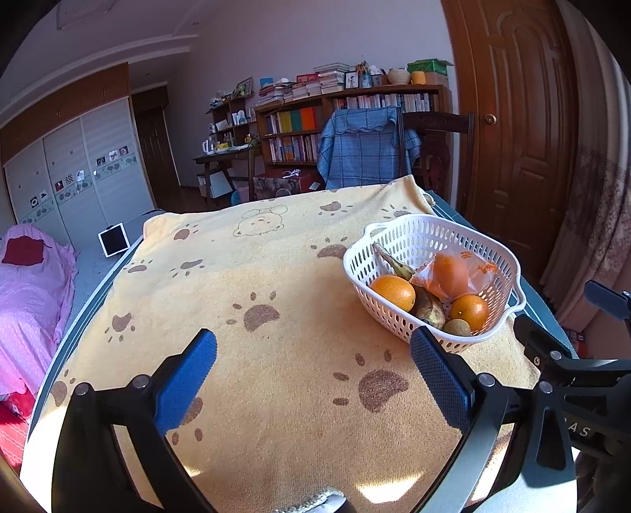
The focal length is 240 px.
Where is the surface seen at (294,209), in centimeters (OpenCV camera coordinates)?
(-4.1, -10.6, 49.9)

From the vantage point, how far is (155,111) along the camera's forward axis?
3.761 m

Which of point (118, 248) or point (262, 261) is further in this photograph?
point (118, 248)

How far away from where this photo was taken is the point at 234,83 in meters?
2.187

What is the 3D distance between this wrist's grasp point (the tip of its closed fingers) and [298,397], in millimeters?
109

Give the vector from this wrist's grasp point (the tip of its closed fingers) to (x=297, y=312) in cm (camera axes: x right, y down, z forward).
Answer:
(-1.8, 2.6, 15.0)

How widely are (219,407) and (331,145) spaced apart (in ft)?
4.864

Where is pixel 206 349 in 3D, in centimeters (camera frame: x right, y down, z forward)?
(-4.8, 4.0, 9.6)

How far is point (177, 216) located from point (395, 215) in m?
0.510

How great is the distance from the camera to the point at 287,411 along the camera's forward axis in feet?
0.601

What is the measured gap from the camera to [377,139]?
118.9 centimetres

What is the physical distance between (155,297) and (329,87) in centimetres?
162.0

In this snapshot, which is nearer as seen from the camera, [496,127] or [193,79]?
[496,127]

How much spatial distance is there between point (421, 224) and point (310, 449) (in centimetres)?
28.0

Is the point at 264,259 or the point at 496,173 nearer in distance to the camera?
the point at 264,259

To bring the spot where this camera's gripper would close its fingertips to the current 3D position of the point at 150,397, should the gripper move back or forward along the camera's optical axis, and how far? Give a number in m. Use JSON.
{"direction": "back", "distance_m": 0.076}

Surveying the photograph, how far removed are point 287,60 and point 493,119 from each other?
5.690 ft

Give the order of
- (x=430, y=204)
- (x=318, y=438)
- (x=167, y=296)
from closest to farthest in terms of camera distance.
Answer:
1. (x=318, y=438)
2. (x=167, y=296)
3. (x=430, y=204)

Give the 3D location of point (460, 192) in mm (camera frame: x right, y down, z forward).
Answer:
(927, -430, 1295)

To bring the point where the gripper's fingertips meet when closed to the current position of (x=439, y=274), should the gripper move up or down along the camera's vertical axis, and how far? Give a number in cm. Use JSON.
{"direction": "up", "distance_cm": 2.2}

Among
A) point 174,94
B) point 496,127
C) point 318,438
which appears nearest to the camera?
point 318,438

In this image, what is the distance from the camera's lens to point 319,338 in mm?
247

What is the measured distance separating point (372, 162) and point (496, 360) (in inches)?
50.60

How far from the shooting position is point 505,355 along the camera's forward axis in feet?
0.595

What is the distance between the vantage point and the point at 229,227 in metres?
0.471

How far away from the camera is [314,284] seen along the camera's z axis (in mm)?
313

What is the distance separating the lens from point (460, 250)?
0.866 ft
